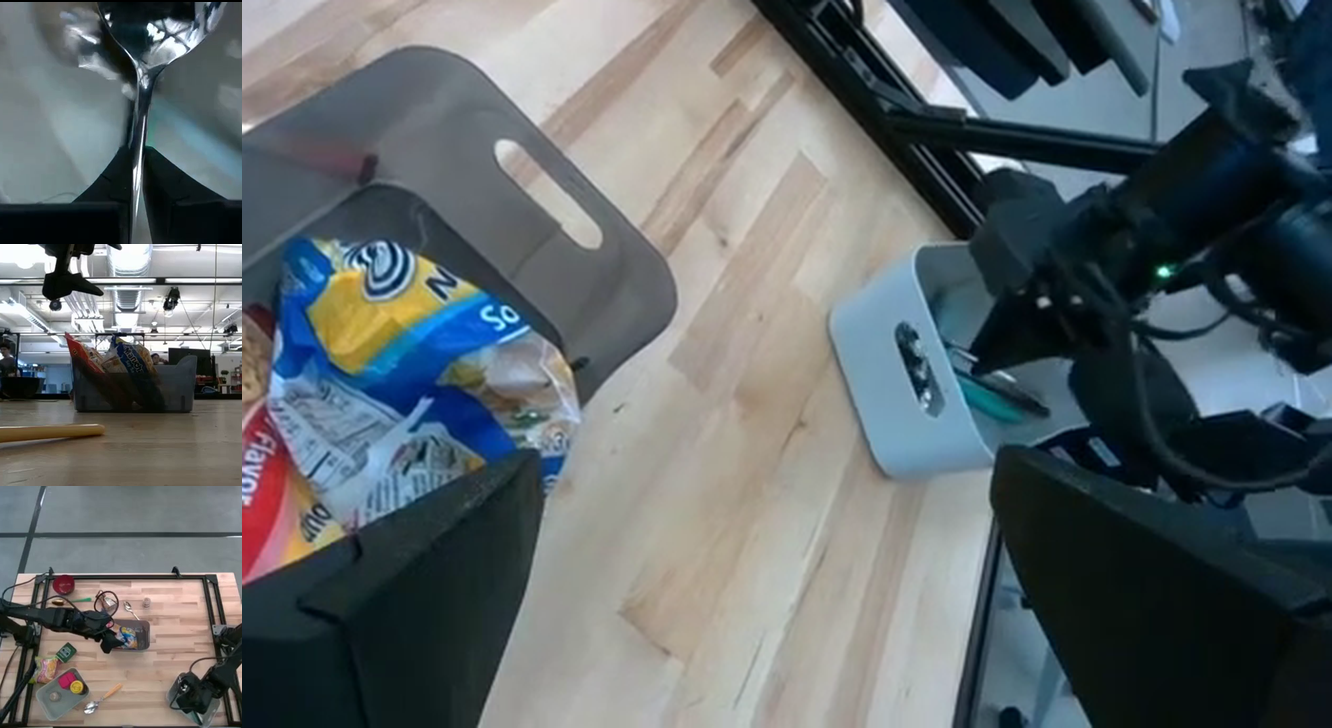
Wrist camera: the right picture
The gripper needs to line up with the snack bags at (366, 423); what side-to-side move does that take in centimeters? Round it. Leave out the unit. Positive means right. -10
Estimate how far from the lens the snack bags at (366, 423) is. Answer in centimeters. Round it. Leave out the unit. 18
